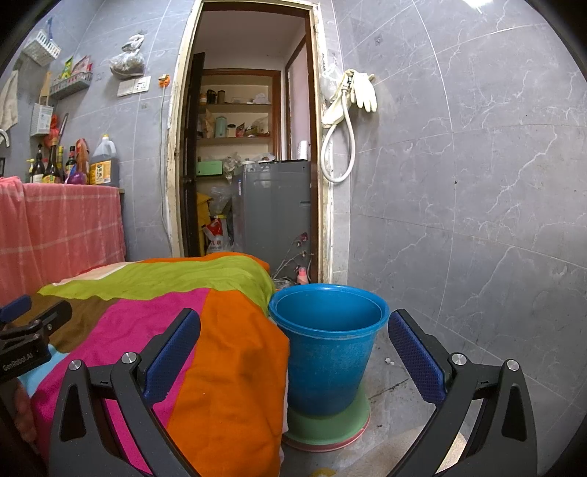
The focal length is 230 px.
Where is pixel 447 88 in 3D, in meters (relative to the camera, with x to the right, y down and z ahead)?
(0.466, -0.466, 0.427)

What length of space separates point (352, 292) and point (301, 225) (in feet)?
2.99

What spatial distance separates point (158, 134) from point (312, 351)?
0.98m

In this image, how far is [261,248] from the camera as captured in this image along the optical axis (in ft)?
4.52

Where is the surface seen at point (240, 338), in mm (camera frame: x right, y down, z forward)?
(-57, 107, 238)

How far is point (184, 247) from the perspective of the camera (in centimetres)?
96.2

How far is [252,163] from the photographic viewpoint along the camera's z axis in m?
1.26

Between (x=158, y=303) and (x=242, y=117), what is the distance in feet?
7.47

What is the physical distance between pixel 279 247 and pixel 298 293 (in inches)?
33.37

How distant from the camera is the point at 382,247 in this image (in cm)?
86.4

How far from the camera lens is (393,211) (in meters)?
0.79

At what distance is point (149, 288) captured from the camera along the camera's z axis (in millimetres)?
342

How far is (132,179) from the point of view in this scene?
759mm

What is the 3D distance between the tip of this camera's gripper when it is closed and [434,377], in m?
0.09

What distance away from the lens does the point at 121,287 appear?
334 millimetres

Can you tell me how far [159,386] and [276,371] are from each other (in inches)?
7.88

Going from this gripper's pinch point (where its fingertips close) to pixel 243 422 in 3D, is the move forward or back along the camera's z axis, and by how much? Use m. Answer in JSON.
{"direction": "forward", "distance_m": 0.023}

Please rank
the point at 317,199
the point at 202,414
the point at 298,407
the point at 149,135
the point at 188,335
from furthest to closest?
the point at 317,199 > the point at 149,135 > the point at 298,407 > the point at 202,414 > the point at 188,335

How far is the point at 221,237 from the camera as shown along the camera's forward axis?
1.80 m

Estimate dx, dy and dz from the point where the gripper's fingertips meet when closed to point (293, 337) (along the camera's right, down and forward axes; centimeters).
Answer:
(0.3, 13.3, 25.9)

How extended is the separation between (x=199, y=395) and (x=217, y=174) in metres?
2.01

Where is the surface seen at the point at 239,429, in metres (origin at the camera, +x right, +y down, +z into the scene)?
(-0.046, 0.162, 0.144)

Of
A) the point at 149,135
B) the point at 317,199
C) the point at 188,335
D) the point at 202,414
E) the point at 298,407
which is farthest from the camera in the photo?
the point at 317,199

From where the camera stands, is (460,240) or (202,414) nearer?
(202,414)

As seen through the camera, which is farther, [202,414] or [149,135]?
[149,135]

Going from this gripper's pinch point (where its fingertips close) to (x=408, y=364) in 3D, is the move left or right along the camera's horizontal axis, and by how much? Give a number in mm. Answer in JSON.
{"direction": "right", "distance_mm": 52}
